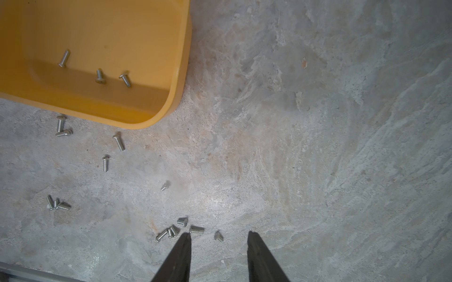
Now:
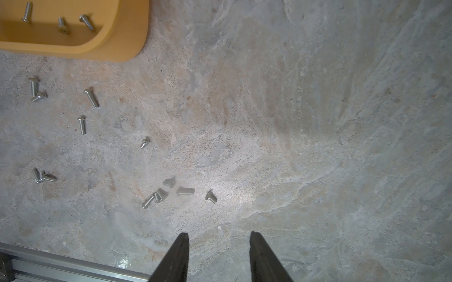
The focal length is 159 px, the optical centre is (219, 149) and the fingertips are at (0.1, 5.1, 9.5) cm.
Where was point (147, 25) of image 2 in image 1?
[182, 91]
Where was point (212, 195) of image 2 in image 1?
[219, 235]
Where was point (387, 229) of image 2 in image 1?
[353, 271]
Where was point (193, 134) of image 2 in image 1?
[209, 183]
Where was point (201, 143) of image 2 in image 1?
[215, 192]
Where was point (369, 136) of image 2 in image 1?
[347, 202]
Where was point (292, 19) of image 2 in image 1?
[301, 109]
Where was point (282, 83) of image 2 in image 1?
[287, 154]
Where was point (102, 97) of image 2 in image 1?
[129, 142]
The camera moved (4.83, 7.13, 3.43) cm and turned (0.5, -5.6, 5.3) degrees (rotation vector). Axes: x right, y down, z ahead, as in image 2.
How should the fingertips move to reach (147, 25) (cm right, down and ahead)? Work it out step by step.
In image 1: (182, 91)
Lens distortion: small
With the camera's turn undone = (182, 91) rotated by (-0.5, 5.6, -5.3) degrees = (193, 97)
Shift in y = 97 - 25 = 72 px
Pixels from centre = 97 - 149 = -52 px
Depth = (focal length * move down - pixels from centre * move ahead) / shift = (159 * 7.13 - (-52) * 3.43) / 72 = (1133.67 - (-178.36)) / 72 = 1312.03 / 72 = 18.2 cm
Right of the camera: about -8.2 cm
Down from the camera: about -13.3 cm
From the fingertips = (right, down, depth) - fingertips = (-8.2, -13.3, 18.2) - (0.1, 5.1, 9.5) = (-8.3, -18.4, 8.7) cm
Between the fingers? no
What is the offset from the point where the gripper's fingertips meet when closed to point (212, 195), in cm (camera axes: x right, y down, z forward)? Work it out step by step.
In image 1: (219, 235)
Lens distortion: small, but non-square pixels can throw off triangulation
Depth: about 22.2 cm
Right of the camera: about -0.9 cm
Down from the camera: about 6.1 cm
From the fingertips = (right, down, depth) - fingertips = (-0.9, 6.1, 22.2) - (0.1, 5.1, 9.5) = (-1.0, 1.0, 12.7) cm
Between the fingers? no
